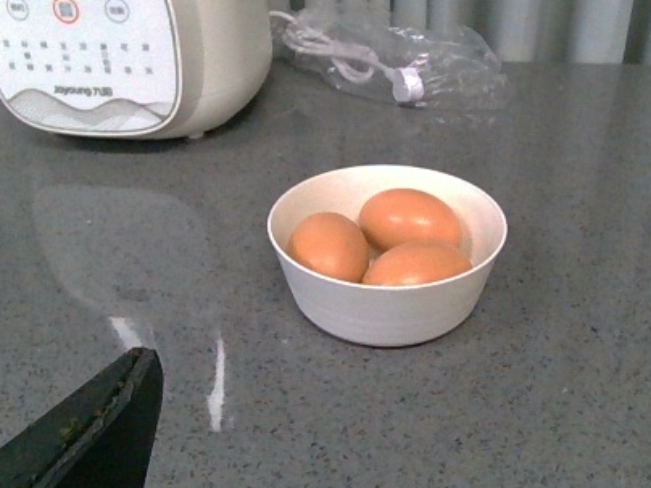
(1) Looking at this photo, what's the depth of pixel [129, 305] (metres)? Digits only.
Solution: 0.346
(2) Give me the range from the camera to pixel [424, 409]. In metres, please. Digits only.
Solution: 0.276
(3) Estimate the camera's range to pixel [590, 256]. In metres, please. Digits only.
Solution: 0.370
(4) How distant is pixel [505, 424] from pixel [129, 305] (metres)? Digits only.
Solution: 0.200
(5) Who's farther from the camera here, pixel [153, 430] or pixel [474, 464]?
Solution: pixel [474, 464]
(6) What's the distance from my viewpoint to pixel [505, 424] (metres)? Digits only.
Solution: 0.267
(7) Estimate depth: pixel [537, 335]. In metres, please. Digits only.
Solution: 0.313
